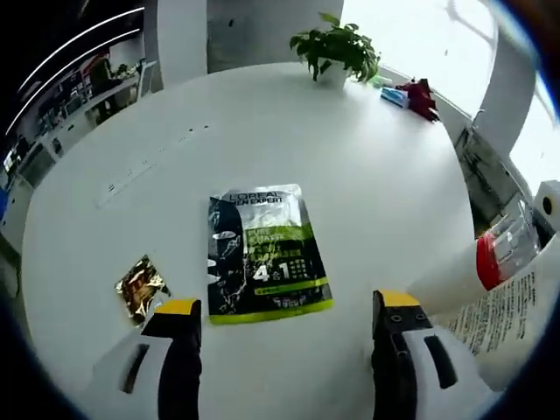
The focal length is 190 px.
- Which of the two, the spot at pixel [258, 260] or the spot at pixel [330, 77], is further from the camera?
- the spot at pixel [330, 77]
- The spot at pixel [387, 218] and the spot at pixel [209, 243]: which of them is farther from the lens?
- the spot at pixel [387, 218]
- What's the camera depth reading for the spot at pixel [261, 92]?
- 503 mm
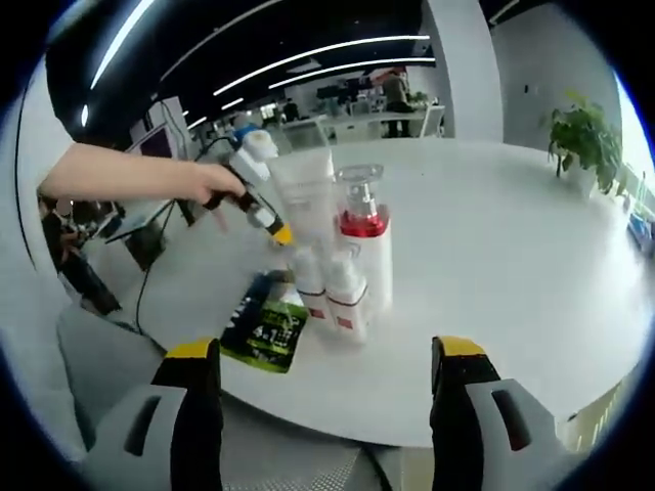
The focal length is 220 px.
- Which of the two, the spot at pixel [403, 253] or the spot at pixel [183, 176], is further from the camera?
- the spot at pixel [403, 253]
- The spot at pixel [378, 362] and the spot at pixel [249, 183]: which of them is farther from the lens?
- the spot at pixel [249, 183]
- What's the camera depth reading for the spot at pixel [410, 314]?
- 231 mm
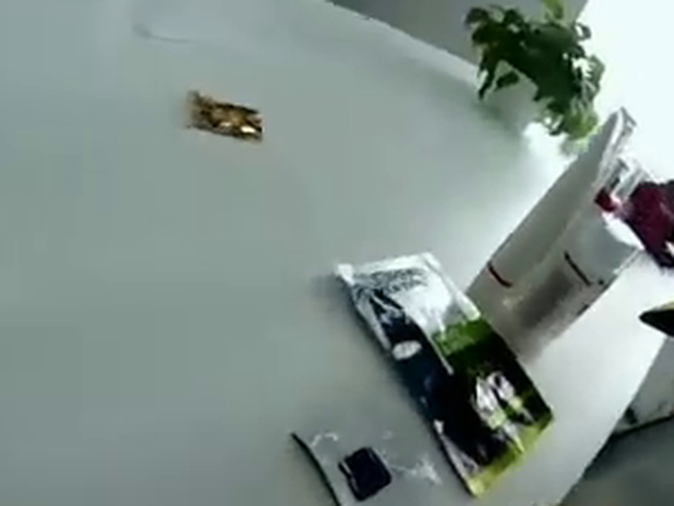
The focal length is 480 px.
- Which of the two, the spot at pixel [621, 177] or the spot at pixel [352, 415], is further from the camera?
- the spot at pixel [621, 177]
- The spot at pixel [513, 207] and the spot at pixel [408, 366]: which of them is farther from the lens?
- the spot at pixel [513, 207]
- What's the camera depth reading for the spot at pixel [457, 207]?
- 491 mm
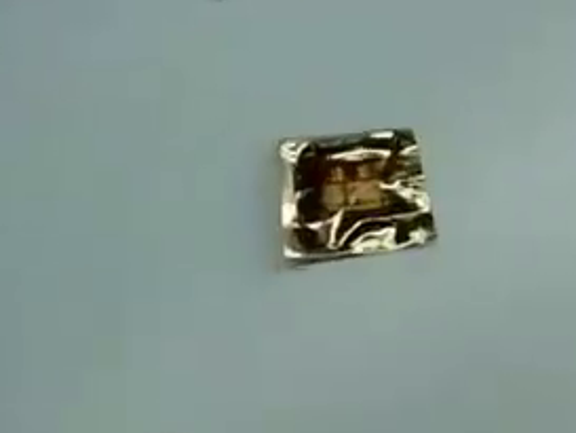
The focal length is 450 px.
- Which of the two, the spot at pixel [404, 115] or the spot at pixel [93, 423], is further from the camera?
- the spot at pixel [404, 115]
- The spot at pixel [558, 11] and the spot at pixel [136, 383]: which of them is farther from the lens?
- the spot at pixel [558, 11]
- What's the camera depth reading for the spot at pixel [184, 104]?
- 240 mm
